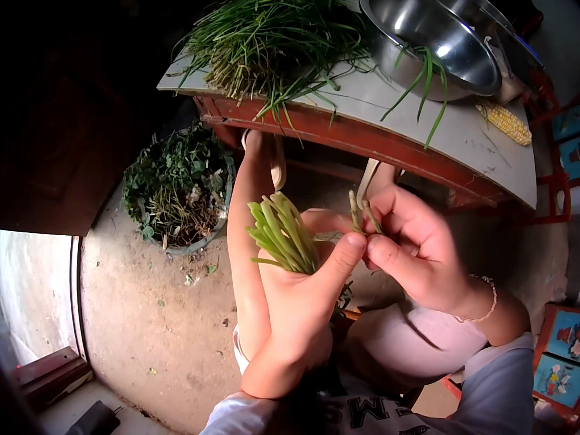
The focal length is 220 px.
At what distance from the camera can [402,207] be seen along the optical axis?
0.436 ft

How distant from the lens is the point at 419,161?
1.224ft

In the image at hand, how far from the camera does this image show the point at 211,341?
0.803m

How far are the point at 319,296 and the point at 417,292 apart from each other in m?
0.064

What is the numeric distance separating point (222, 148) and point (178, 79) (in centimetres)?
27.9

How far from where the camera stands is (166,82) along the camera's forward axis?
295 mm

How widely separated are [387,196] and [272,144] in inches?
17.88

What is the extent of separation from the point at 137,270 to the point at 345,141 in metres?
1.015

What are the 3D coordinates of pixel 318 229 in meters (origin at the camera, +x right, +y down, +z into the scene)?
(0.018, 0.008, 0.143)

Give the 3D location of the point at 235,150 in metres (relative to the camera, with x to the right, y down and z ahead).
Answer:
(-0.150, -0.180, 0.577)

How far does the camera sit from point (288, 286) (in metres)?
0.147

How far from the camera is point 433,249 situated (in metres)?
0.123

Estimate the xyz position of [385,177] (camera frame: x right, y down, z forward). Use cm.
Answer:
(22.8, -9.8, 50.2)

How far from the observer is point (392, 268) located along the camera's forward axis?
125 millimetres

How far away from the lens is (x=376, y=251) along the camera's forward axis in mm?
131

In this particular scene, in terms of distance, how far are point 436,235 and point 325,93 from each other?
0.250m

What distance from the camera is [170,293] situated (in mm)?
812
